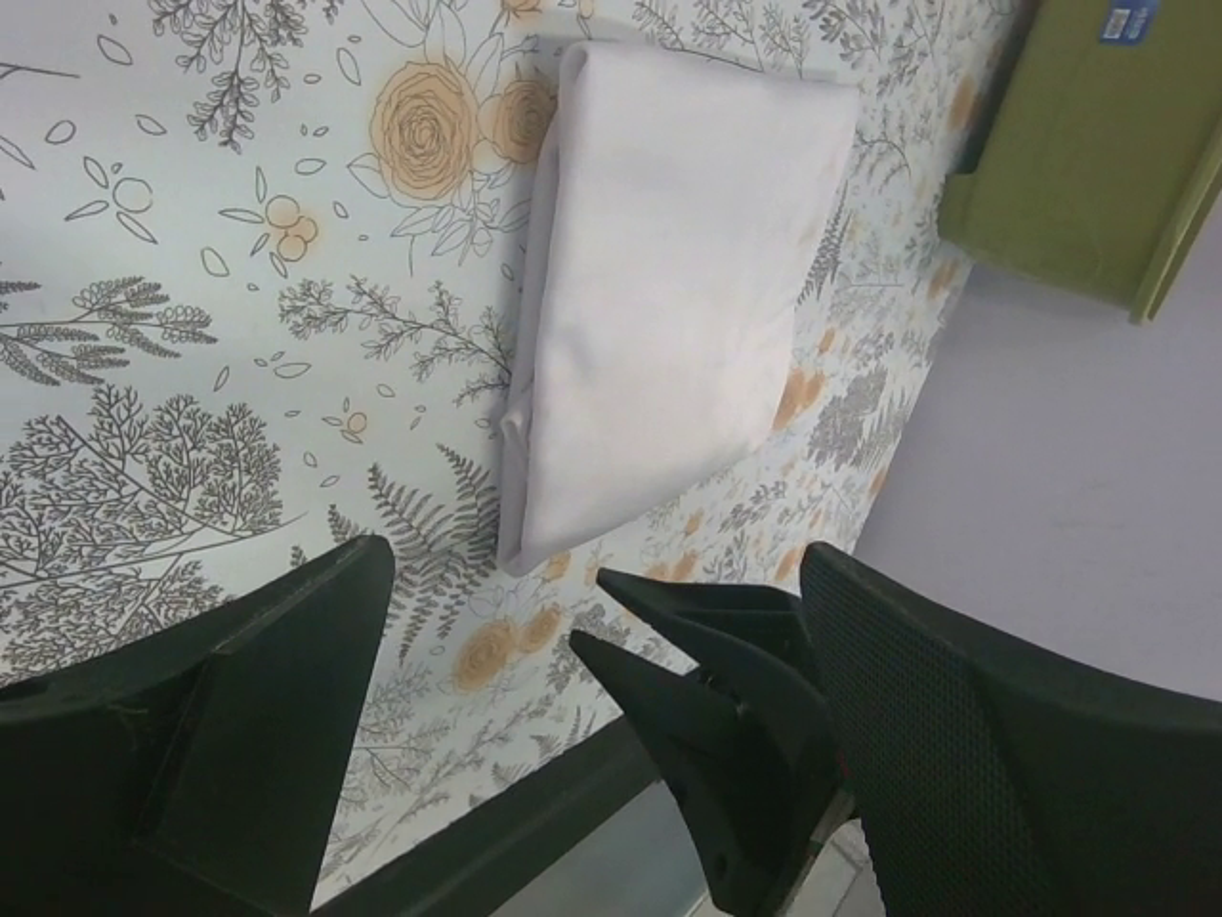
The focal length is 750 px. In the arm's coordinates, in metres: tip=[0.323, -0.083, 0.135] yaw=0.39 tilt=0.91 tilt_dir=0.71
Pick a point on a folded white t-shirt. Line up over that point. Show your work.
Folded white t-shirt: at (669, 287)
Where the gripper would land: (261, 368)
Offset right in the image ~ 0.173 m
Offset up in the image ~ -0.027 m (as if seen from straight overhead; perspective puts the point's pixel above the landing spot)
Image right, in the arm's axes = (cos(yaw), sin(yaw)) = (cos(0.39), sin(0.39)) = (0.925, 0.380)
Image up, in the arm's axes = (-sin(yaw), cos(yaw)) = (-0.380, 0.925)
Move = offset right * image right + offset up * image up = 0.173 * (0.925, 0.380) + (-0.027) * (-0.380, 0.925) = (0.170, 0.041) m
New position = tip + move = (0.323, -0.083) + (0.170, 0.041) = (0.493, -0.042) m
Length of the move = sqrt(0.170**2 + 0.041**2) = 0.175 m
Lined up already (within 0.02 m)? 0.175 >= 0.02, so no
